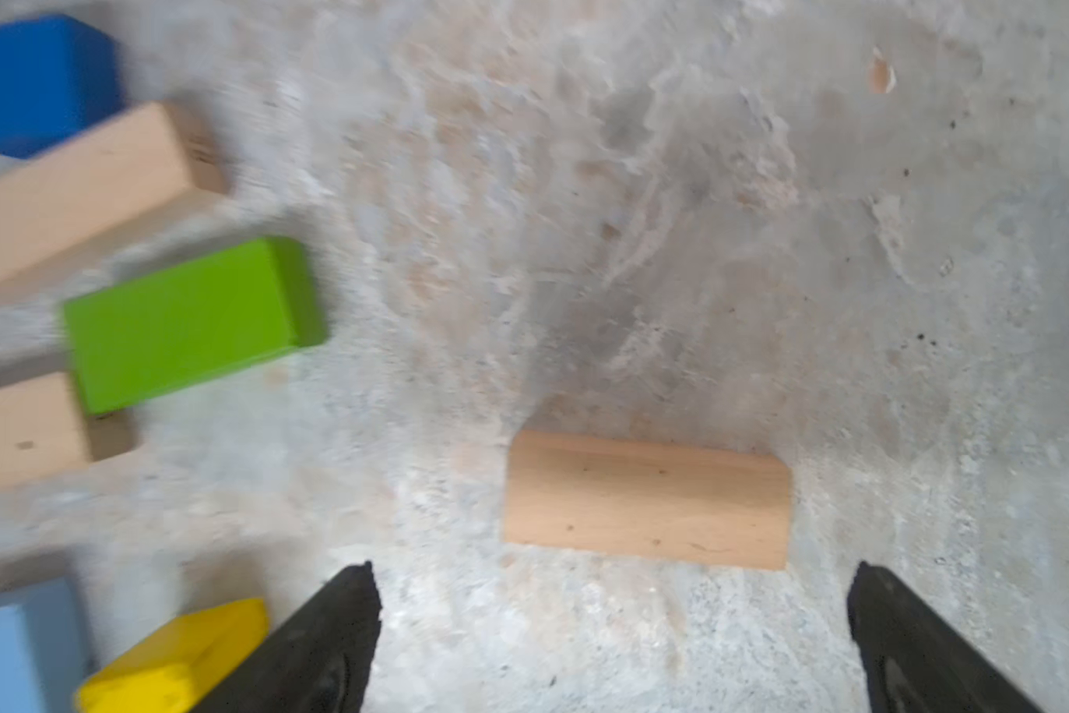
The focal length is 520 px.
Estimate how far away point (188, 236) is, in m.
0.155
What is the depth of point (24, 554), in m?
0.157
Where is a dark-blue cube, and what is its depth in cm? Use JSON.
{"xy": [42, 65], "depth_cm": 13.9}
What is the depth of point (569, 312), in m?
0.151
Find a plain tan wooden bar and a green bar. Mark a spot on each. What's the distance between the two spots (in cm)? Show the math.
Plain tan wooden bar: at (618, 497), depth ≈ 13.6 cm
Green bar: at (224, 312), depth ≈ 13.9 cm
Offset in the image plane ≈ 11.4 cm
Depth offset = 13.9 - 13.6 = 0.3 cm
Distance = √(offset in the image plane² + depth offset²) = √(11.4² + 0.3²) = 11.4 cm
